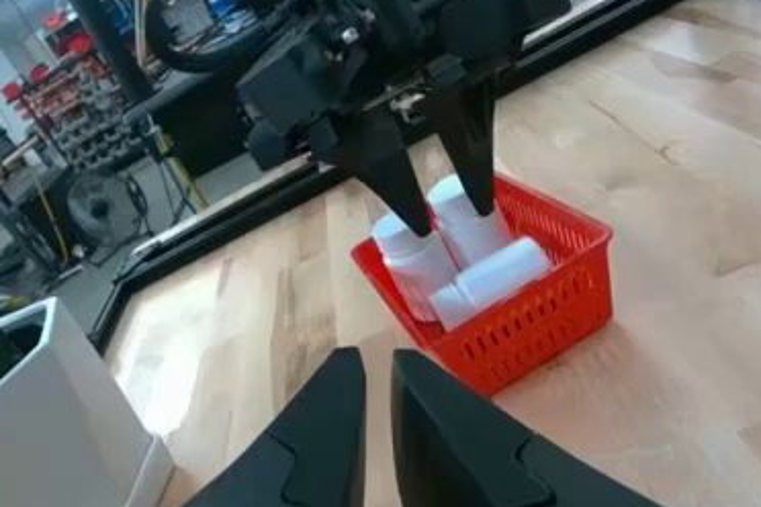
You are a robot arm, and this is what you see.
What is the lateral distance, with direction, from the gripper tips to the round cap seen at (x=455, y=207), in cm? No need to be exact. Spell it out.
Right by seven centimetres
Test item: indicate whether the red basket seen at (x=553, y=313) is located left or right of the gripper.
Right
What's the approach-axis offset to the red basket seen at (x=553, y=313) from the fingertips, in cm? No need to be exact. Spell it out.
Twenty-two centimetres
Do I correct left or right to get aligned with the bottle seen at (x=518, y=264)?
Right
